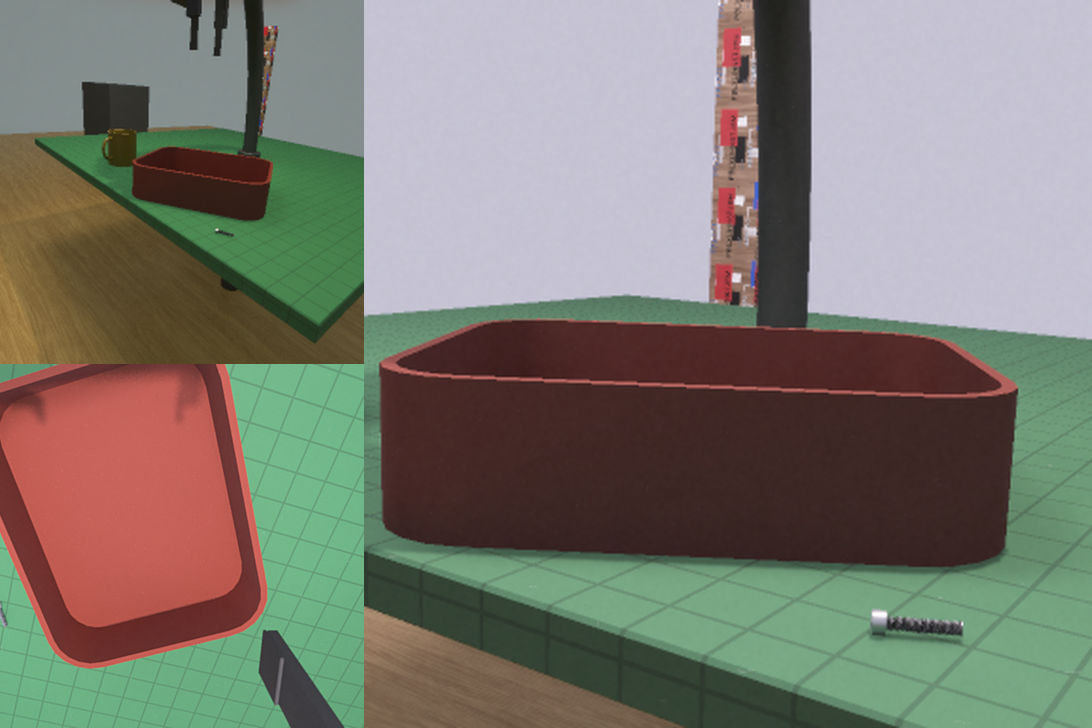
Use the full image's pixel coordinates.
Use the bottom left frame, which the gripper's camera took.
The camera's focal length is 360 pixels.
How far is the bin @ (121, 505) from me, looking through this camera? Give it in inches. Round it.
17
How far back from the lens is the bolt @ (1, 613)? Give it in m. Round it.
0.45
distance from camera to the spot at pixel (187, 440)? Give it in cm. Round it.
41
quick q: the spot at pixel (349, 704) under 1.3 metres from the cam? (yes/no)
yes
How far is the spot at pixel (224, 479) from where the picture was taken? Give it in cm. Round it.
43
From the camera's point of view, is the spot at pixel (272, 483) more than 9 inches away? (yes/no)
yes
